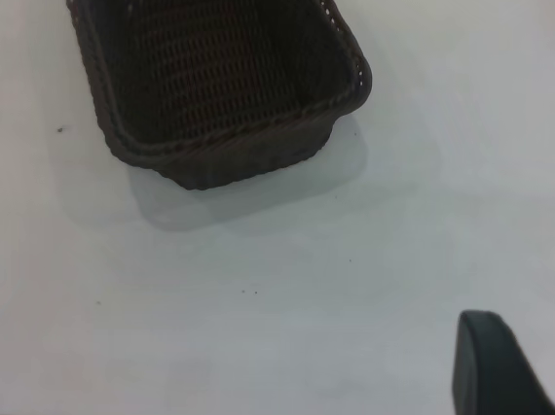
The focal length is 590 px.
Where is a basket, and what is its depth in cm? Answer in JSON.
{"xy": [224, 71], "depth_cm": 54.8}
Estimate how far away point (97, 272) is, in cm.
46.2
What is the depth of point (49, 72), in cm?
56.3
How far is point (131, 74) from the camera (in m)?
0.512
